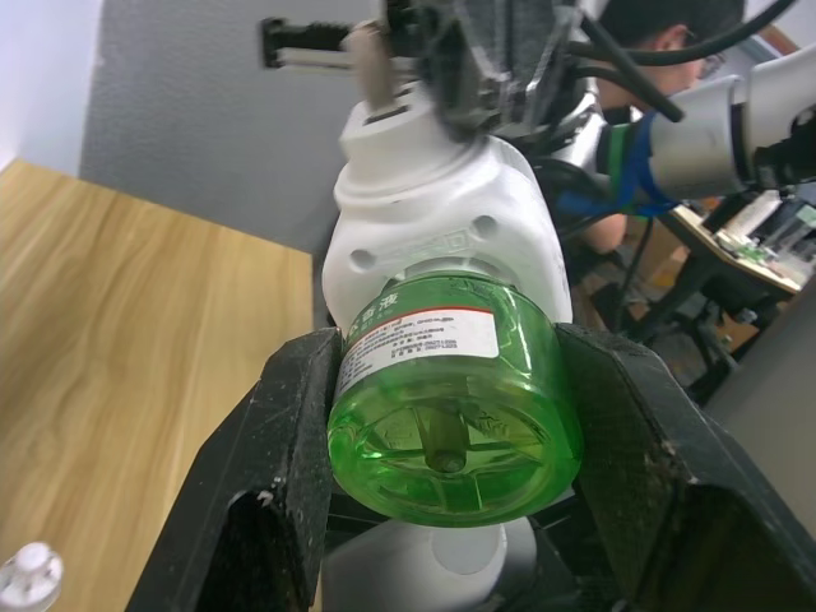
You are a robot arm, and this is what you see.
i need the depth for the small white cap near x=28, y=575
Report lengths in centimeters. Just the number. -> 23.5
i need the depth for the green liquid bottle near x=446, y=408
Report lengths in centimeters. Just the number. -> 7.8
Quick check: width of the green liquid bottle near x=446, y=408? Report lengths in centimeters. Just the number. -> 3.7
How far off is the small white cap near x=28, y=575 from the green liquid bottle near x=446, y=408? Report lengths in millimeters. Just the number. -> 264
